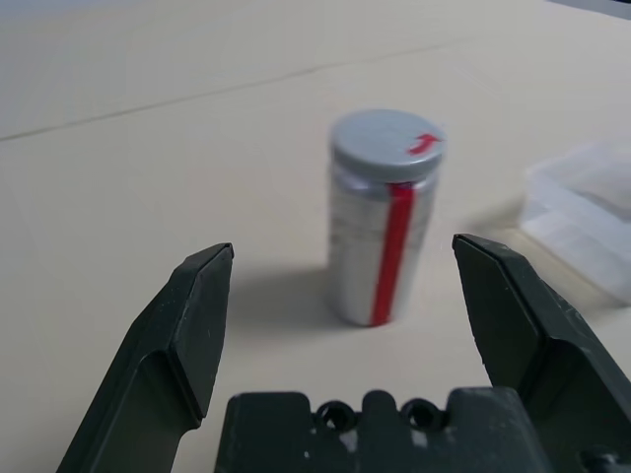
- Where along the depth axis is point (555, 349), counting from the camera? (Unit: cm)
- I'd estimate 7.7 centimeters.
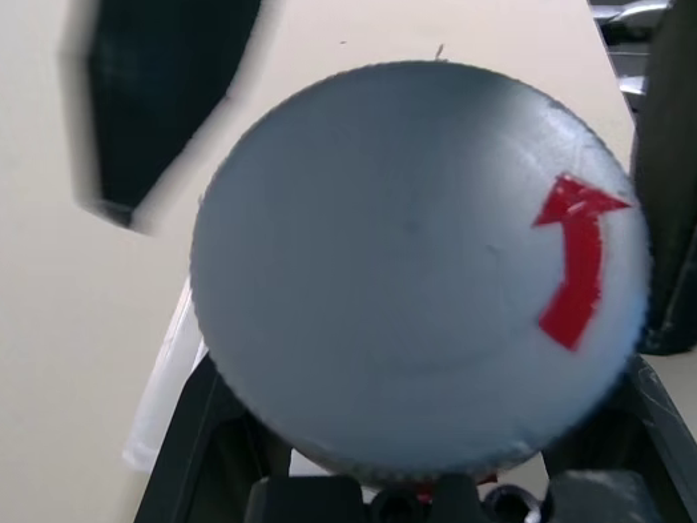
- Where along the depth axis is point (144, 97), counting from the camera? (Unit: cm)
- I'd estimate 8.6 centimeters.
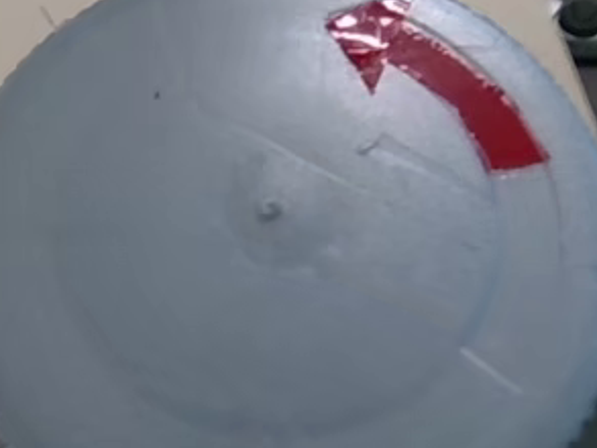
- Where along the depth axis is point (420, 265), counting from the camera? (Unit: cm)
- I'd estimate 6.9 centimeters.
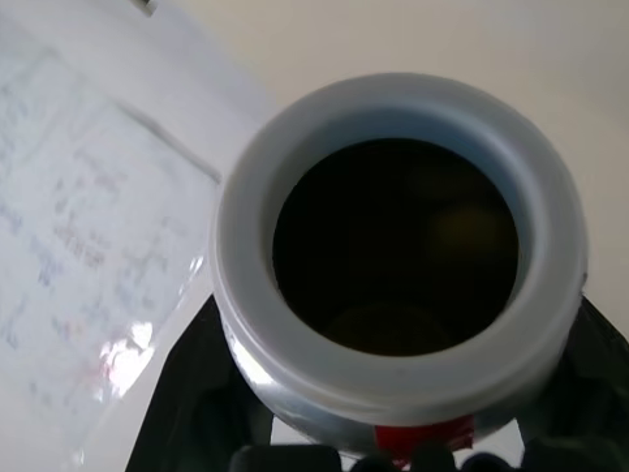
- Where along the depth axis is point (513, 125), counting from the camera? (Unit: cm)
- I'd estimate 8.0 centimeters.
